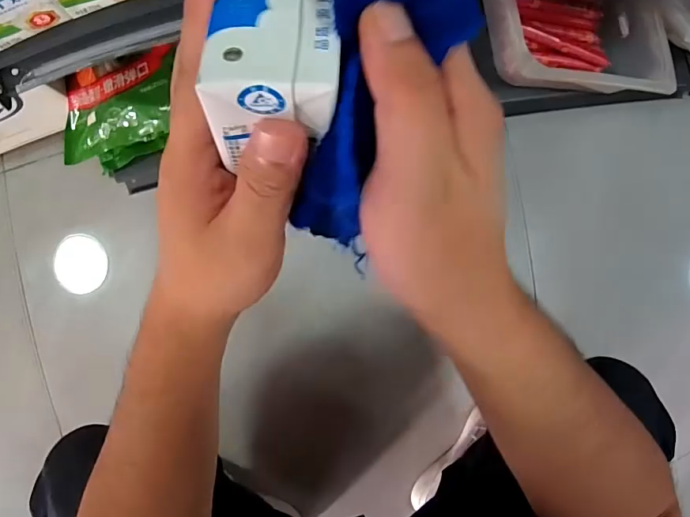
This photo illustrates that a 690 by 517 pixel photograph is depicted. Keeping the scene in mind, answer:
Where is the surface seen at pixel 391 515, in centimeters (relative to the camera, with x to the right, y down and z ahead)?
(8.7, 42.0, 71.5)

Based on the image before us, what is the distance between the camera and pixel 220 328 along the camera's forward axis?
23.1 centimetres

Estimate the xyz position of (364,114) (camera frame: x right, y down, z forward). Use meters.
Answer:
(0.006, -0.042, 0.140)

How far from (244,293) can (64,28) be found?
0.823 feet

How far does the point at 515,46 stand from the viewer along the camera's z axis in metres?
0.477

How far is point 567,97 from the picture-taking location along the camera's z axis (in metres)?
0.559

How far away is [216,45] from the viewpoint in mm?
130

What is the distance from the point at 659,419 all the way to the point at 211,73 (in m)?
0.430

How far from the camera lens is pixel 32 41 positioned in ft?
0.890

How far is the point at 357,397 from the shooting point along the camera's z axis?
2.344 feet

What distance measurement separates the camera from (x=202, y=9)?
13.5cm

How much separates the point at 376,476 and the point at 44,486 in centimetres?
52.7

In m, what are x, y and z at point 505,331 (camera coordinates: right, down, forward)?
(0.061, 0.027, 0.175)

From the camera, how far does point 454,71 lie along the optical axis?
0.142 m

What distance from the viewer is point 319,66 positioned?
13.2 cm
